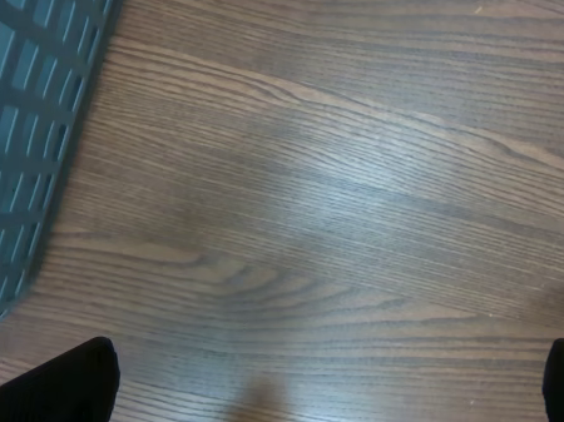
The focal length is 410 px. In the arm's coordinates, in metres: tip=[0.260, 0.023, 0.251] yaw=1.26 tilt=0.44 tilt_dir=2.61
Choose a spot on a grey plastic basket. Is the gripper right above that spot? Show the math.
Grey plastic basket: pixel (15, 43)
Spot straight below the gripper: (291, 249)
Gap right in the picture ≈ -0.144 m
Gap up in the picture ≈ 0.117 m
Picture right, in the arm's axes = (cos(yaw), sin(yaw)) = (cos(1.26), sin(1.26)) = (0.306, 0.952)
Picture up, in the arm's axes = (-sin(yaw), cos(yaw)) = (-0.952, 0.306)
Move = gap right × picture right + gap up × picture up = -0.144 × (0.306, 0.952) + 0.117 × (-0.952, 0.306) = (-0.155, -0.101) m
New position = tip + move = (0.260, 0.023) + (-0.155, -0.101) = (0.105, -0.078) m
Length of the move = √((-0.155)² + (-0.101)²) = 0.185 m
Lined up (within 0.02 m)? 0.185 ≥ 0.02, so no
